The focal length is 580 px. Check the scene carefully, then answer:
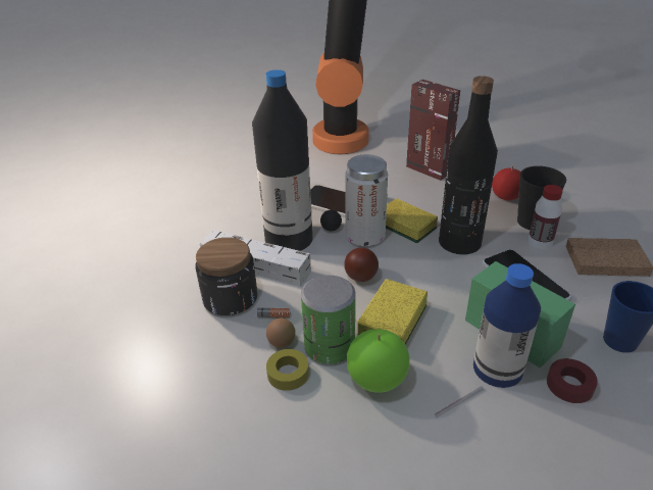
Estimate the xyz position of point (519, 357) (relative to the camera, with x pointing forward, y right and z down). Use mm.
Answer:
(743, 250, 146)

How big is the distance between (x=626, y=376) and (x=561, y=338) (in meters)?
0.10

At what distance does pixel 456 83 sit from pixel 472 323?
963 millimetres

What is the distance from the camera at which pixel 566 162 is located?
1254 millimetres

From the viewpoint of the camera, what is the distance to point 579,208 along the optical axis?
111.2 cm

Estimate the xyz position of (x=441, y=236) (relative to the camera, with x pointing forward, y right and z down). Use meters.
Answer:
(1.020, 0.203, -0.015)

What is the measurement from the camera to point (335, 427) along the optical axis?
73.3 centimetres

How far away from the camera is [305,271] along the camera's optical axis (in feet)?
3.14

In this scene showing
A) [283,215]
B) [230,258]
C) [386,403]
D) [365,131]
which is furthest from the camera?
[365,131]

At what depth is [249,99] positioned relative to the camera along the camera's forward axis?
5.153 feet

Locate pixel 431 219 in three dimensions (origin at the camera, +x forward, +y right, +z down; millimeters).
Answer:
(1045, 190, -45)

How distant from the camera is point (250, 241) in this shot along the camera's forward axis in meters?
0.99

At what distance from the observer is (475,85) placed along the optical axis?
2.794 feet

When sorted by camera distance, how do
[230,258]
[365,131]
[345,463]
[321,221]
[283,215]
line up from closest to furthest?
[345,463] < [230,258] < [283,215] < [321,221] < [365,131]

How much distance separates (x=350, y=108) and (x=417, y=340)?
0.62 metres

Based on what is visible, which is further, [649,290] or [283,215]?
[283,215]

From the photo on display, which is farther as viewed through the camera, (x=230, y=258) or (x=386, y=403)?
(x=230, y=258)

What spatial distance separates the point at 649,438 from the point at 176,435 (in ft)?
1.93

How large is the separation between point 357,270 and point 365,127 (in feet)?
1.72

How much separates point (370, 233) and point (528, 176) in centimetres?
31.4

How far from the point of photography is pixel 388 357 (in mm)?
731

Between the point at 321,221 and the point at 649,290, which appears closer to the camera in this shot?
the point at 649,290

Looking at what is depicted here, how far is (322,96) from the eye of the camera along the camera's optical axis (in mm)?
1235
